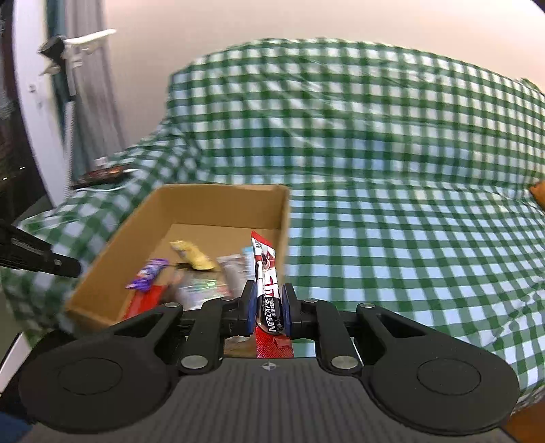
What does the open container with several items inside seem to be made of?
It seems to be made of brown cardboard.
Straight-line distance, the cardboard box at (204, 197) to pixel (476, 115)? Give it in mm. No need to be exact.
roughly 851mm
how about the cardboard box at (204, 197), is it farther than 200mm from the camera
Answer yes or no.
yes
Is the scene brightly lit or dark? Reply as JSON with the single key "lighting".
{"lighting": "brightly lit"}
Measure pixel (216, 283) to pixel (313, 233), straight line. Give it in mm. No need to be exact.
roughly 258mm
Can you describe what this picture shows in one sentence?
A black gripper holds a slim red and dark wrapped item over a green and white checked cloth, beside an open brown box containing several colourful packets.
